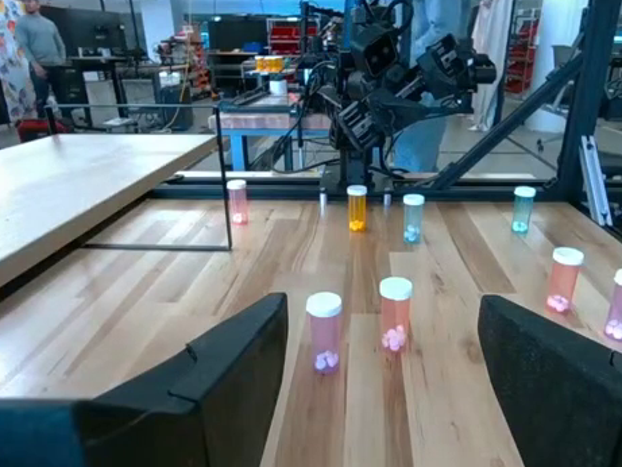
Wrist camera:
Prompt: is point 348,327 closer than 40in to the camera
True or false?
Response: True

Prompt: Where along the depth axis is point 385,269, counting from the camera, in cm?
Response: 51.9cm

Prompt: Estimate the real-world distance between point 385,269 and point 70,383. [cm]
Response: 33.0cm

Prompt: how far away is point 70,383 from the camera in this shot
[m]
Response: 0.368m

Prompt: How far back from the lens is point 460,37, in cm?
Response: 53.4cm

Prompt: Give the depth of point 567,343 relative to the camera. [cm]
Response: 7.4cm

